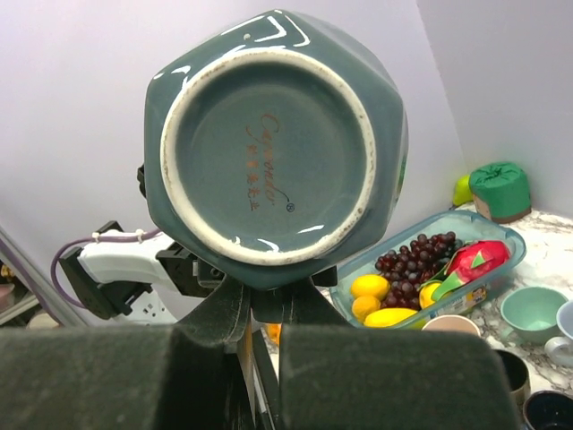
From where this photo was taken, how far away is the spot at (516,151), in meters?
~0.785 meters
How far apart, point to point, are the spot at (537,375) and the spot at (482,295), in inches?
~6.0 inches
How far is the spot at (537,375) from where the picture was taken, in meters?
~0.514 meters
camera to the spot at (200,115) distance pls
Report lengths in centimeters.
~8.5 centimeters
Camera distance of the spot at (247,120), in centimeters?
~8.7 centimeters
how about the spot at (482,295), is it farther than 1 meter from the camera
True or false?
false
